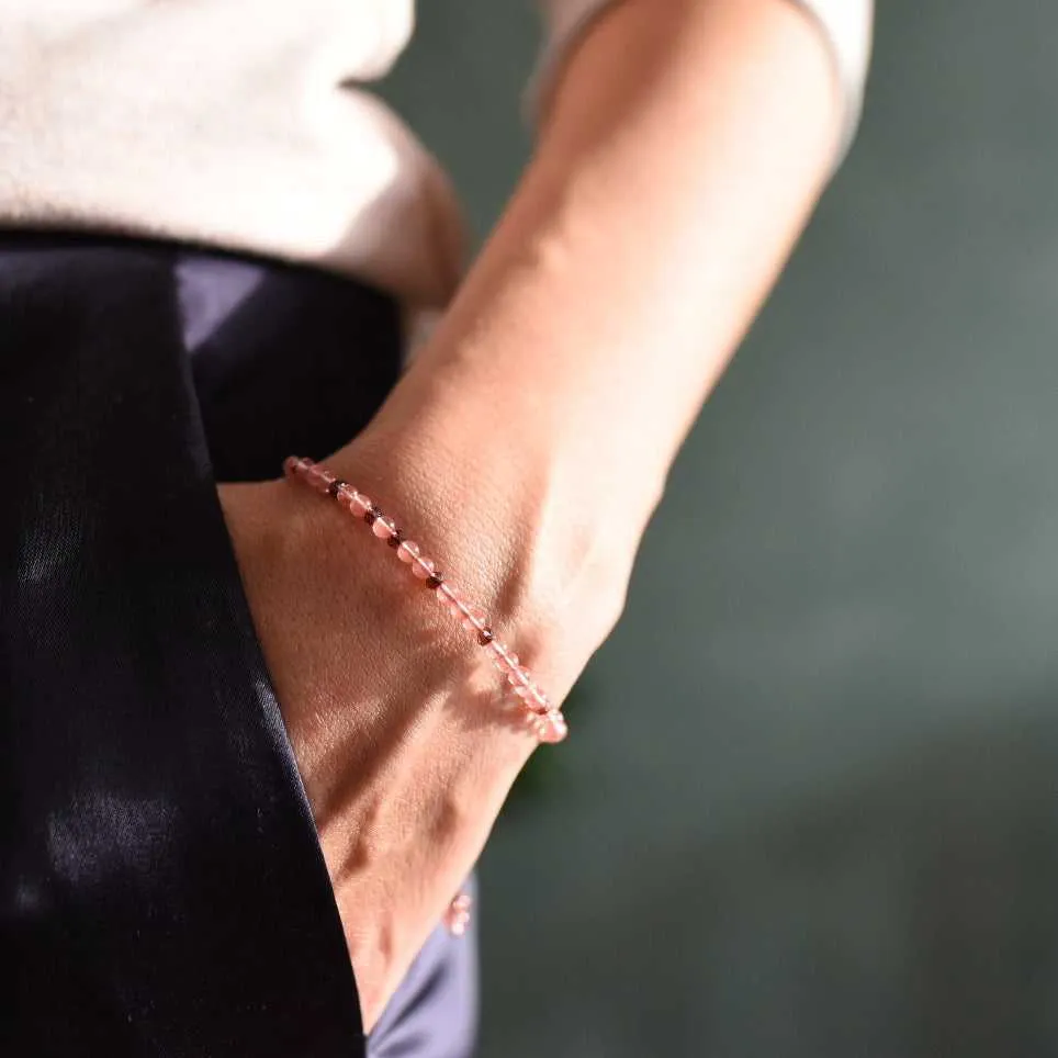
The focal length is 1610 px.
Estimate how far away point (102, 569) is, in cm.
25.9
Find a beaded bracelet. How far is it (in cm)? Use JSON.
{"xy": [441, 589], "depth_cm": 27.1}
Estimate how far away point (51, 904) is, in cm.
24.8
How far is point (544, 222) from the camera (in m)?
0.309
